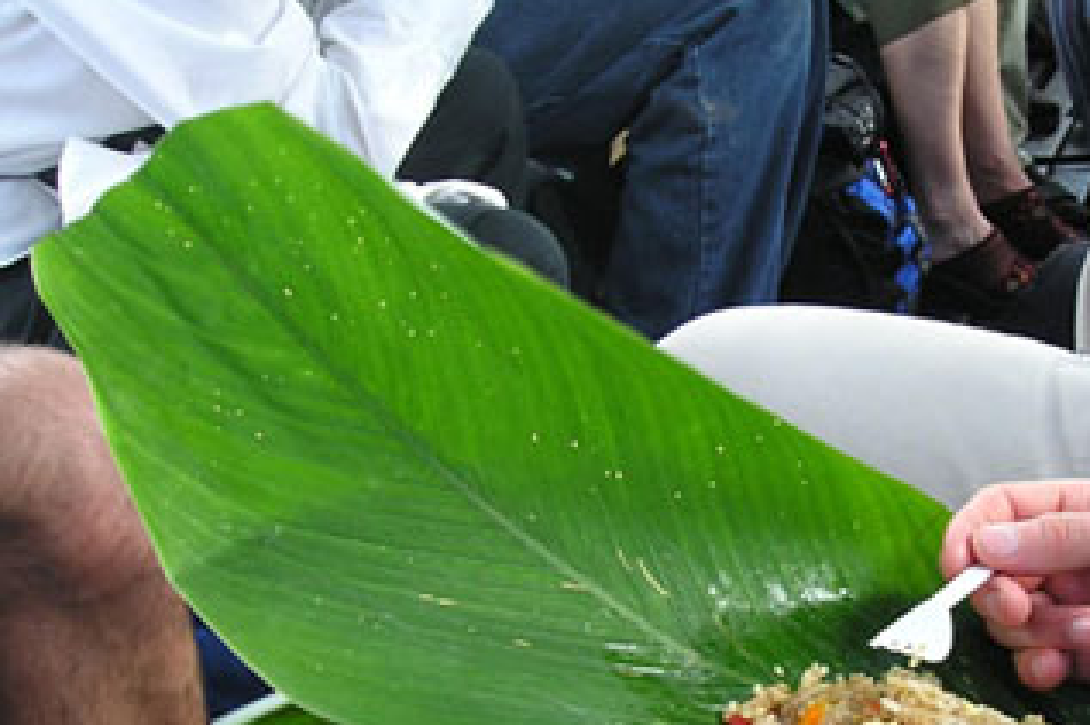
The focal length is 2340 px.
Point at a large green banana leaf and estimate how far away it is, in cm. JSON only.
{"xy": [541, 541], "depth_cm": 102.7}
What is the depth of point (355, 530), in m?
1.006
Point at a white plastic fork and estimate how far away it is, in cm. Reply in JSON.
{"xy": [930, 620], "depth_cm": 103.3}
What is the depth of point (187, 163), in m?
0.981
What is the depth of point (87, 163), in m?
1.449
